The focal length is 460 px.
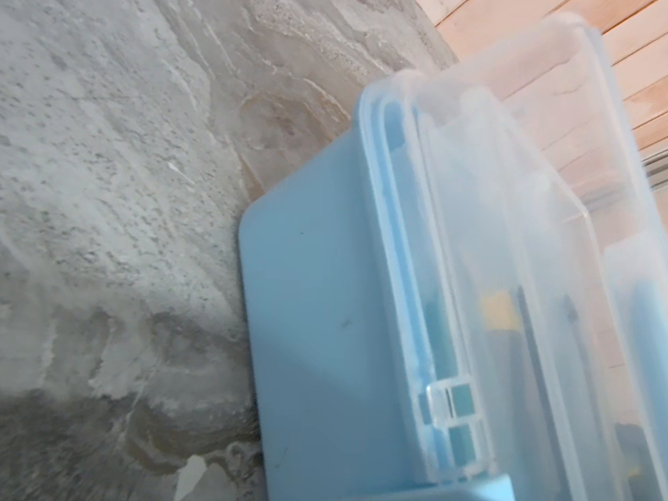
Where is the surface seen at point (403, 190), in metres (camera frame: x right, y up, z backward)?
(0.018, 0.014, -0.119)

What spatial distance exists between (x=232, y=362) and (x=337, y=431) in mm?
50

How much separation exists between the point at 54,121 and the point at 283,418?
0.101 meters

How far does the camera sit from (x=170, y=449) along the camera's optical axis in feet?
0.438

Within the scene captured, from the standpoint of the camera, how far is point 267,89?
224 millimetres

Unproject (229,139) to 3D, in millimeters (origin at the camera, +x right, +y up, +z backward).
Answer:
(-38, 39, -195)

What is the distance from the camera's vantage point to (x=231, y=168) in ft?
0.624

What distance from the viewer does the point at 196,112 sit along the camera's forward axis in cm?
18.8

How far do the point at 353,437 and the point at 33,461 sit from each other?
0.072 m

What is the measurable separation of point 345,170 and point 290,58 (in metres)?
0.130

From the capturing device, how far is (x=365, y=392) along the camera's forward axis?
11.8 cm

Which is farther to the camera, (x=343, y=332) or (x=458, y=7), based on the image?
(x=458, y=7)

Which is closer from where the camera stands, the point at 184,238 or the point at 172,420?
the point at 172,420

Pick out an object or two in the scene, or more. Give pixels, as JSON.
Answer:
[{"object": "clear lid", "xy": [548, 282]}]

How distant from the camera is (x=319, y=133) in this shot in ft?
0.795

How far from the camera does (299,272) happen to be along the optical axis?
0.145 metres

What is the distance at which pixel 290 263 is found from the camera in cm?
14.9

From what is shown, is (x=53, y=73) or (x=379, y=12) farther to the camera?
(x=379, y=12)
